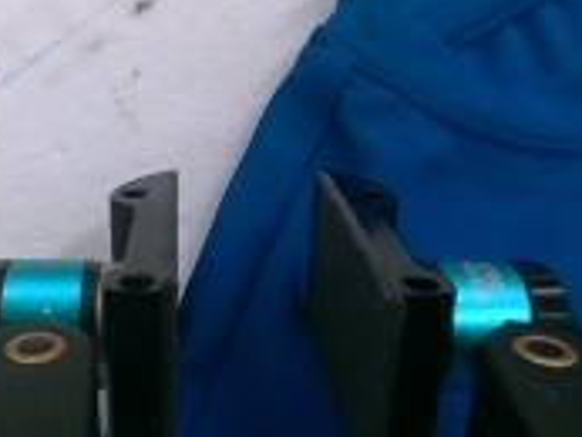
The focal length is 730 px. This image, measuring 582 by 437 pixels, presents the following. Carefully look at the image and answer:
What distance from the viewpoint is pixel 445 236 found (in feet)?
0.392

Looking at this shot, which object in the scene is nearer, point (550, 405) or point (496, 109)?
point (550, 405)

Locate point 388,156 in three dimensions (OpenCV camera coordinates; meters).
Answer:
(0.015, -0.010, 0.120)

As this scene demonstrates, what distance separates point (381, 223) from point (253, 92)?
0.161 feet

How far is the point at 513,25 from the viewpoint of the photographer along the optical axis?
0.141 m

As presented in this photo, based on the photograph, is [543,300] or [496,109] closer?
[543,300]

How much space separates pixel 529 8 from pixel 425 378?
3.52 inches

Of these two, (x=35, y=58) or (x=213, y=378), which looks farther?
(x=35, y=58)

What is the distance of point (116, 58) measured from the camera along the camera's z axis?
129 millimetres

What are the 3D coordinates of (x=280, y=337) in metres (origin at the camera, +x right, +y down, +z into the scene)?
(-0.002, 0.016, 0.098)

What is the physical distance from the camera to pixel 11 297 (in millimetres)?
79

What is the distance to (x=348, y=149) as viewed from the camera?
120 mm

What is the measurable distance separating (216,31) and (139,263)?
71 millimetres

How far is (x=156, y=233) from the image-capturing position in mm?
83

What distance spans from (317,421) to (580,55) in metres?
0.086

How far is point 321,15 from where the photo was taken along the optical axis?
0.459ft

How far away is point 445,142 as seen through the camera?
4.86 inches

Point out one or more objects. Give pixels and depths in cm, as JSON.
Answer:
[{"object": "T-shirt", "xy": [580, 179], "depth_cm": 12.7}]
